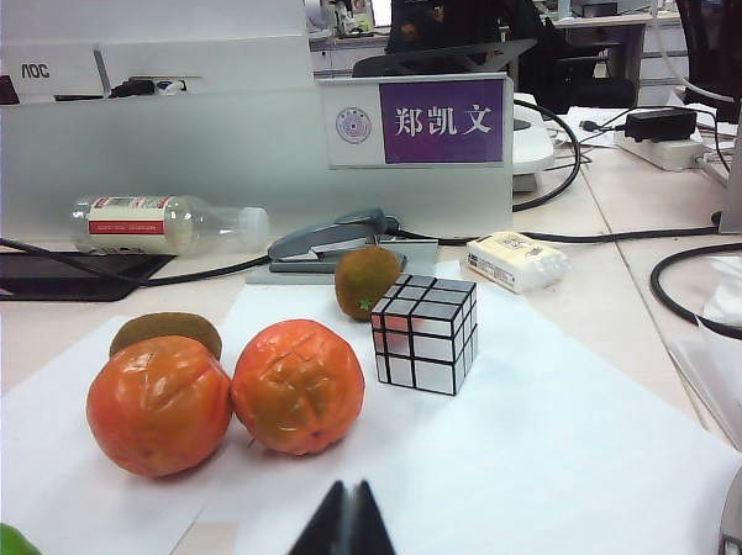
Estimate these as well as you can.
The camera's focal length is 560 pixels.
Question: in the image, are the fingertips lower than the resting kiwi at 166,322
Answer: Yes

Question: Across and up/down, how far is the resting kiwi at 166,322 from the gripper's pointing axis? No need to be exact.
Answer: 15cm left and 14cm down

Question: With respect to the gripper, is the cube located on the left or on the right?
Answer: Right

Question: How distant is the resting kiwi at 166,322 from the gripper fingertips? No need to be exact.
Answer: 32cm

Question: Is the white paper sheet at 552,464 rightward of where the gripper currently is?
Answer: Yes

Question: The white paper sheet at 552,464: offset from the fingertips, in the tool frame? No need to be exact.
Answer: 9cm right, 17cm down and 15cm forward

